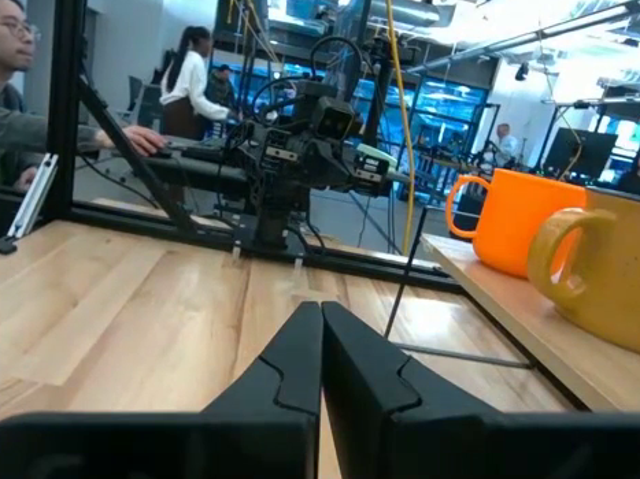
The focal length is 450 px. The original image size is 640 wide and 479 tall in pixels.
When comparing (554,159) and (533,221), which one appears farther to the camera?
(554,159)

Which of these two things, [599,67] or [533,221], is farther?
[599,67]

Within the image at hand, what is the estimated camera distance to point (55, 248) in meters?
0.59

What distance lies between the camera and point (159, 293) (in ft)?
1.80

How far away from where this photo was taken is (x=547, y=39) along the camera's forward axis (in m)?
4.73

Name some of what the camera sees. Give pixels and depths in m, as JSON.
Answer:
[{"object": "table", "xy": [122, 322], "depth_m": 0.464}]

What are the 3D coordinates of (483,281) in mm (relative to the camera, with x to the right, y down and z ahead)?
(138, 36, 393)

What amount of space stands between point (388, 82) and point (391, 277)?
87.6 centimetres

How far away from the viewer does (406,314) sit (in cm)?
67.8

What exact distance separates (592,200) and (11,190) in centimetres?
81.7

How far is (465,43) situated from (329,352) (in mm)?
5494

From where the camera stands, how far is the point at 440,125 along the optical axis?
505.5 centimetres

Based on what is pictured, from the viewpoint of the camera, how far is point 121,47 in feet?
15.04

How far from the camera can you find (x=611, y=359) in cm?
29.1

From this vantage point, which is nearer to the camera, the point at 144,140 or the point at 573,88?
the point at 144,140

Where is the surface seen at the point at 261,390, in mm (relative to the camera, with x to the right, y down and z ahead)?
(-9, 22, 63)

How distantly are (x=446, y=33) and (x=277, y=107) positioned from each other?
16.082 feet

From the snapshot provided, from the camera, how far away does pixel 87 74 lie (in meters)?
0.66
